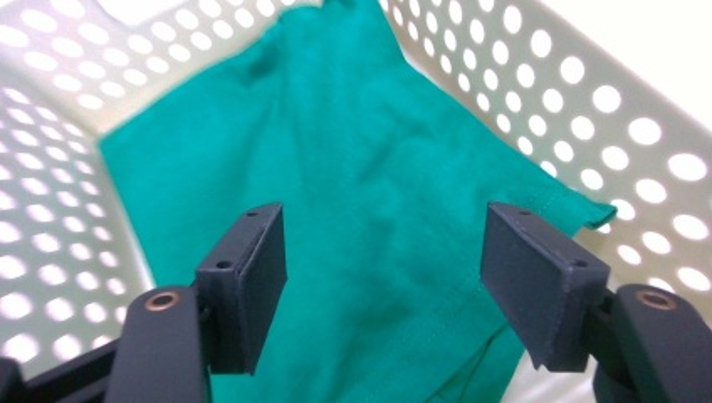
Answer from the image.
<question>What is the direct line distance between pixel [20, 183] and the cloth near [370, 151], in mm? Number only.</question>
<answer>147</answer>
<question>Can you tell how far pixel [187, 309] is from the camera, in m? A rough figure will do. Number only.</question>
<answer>0.06</answer>
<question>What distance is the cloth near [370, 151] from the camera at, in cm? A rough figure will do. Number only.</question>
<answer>16</answer>
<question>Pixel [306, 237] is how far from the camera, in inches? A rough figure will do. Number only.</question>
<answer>6</answer>
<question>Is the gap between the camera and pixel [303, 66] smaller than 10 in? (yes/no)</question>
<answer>Yes</answer>
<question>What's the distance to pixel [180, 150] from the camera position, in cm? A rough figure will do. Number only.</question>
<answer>19</answer>
